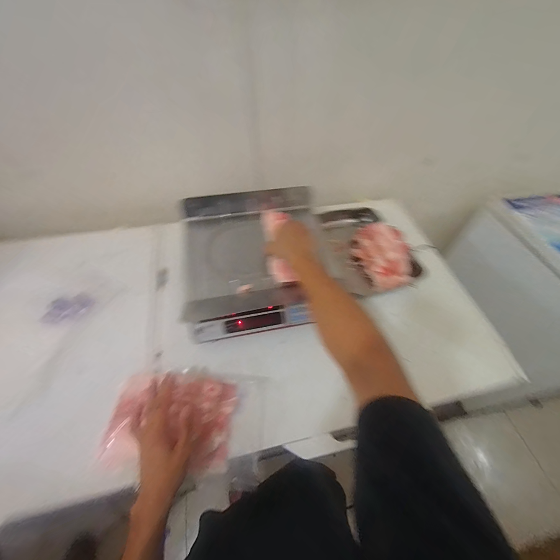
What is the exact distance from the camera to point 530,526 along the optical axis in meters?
1.194

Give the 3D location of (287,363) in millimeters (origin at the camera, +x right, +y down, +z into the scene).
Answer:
(16, 185, 568)

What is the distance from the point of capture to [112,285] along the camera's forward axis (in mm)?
647

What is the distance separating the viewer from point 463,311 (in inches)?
25.42

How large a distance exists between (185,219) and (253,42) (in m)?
0.413

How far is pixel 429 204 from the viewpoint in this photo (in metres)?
0.971

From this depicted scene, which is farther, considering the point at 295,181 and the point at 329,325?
the point at 295,181

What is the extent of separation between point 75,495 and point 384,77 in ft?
3.757

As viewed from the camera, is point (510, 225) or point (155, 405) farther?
point (510, 225)

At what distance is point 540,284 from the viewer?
89.4cm

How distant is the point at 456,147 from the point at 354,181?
354 millimetres

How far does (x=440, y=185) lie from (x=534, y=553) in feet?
5.074

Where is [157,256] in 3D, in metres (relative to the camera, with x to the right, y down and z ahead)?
(-0.336, -0.064, 0.707)

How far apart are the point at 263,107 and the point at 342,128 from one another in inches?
10.09

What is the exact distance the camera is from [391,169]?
0.872 metres

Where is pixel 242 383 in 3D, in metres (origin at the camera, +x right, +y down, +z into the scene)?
(-0.077, 0.215, 0.536)

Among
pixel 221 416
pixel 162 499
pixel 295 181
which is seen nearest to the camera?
pixel 162 499

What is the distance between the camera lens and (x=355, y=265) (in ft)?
2.415

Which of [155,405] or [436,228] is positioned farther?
[436,228]

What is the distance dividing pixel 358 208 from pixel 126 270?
71.7 centimetres

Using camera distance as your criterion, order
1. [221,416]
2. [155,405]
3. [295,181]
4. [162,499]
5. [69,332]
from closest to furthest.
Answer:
[162,499]
[155,405]
[221,416]
[69,332]
[295,181]

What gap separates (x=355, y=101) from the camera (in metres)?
0.723

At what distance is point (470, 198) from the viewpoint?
987mm
